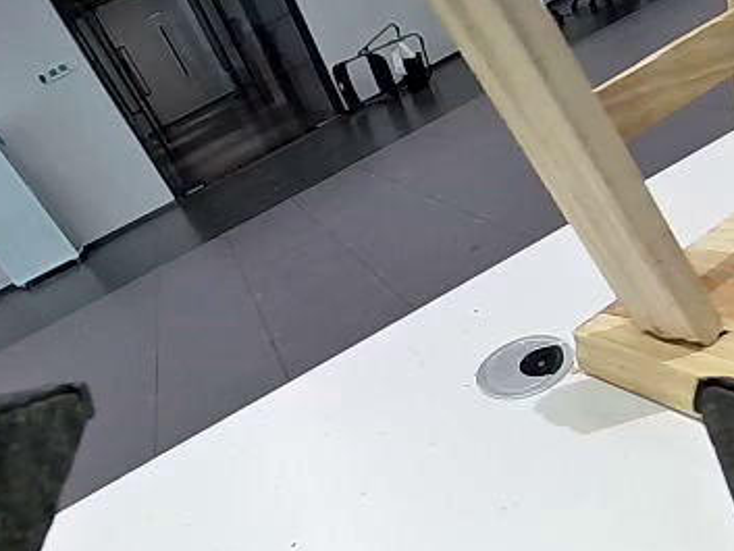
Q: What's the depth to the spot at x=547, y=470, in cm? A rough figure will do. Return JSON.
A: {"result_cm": 31}
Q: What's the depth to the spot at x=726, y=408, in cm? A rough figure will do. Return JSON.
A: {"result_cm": 8}
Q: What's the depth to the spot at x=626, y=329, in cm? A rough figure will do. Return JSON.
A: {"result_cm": 34}
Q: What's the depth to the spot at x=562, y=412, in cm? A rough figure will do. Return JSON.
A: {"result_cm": 35}
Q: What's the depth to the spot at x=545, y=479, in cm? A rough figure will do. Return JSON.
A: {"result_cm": 30}
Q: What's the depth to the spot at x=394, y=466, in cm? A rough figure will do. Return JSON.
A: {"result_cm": 37}
